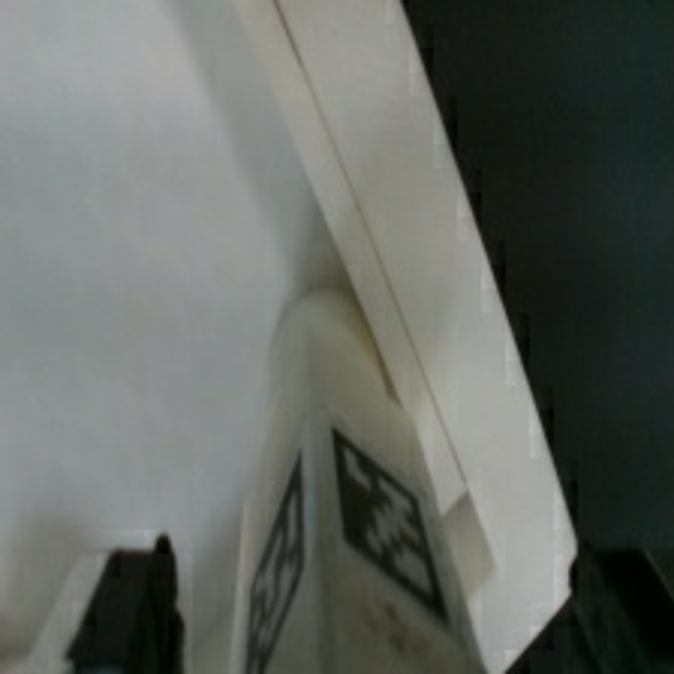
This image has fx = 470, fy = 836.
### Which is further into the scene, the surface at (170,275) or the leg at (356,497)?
surface at (170,275)

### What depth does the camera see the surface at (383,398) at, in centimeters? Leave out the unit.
11.3

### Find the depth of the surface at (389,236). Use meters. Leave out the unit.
0.109

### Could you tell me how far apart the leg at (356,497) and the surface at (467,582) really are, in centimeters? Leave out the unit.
7.2

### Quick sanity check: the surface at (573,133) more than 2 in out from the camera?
Yes.

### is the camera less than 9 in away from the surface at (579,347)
Yes.

